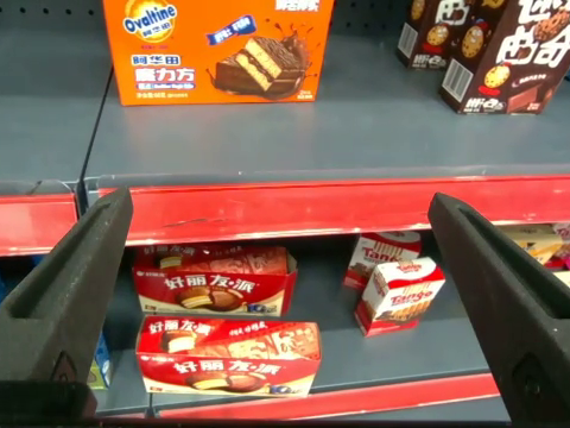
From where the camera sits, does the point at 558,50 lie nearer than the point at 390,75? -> Yep
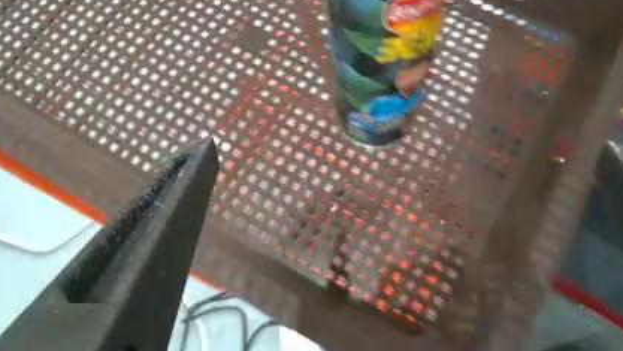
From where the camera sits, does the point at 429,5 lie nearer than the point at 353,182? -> Yep
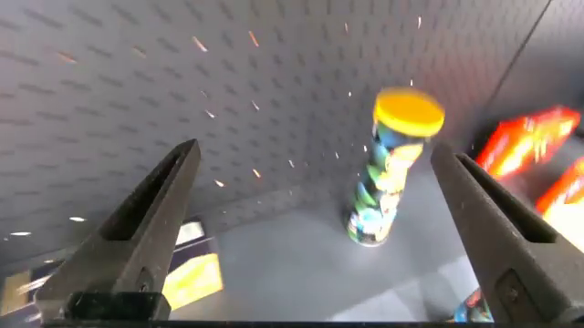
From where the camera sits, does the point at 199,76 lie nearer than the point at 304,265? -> Yep
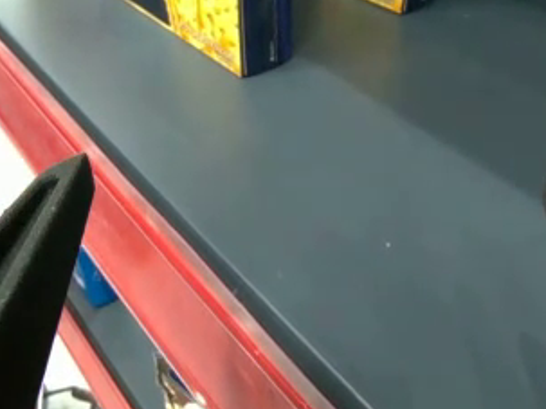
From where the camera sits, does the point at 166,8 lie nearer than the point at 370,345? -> Nope
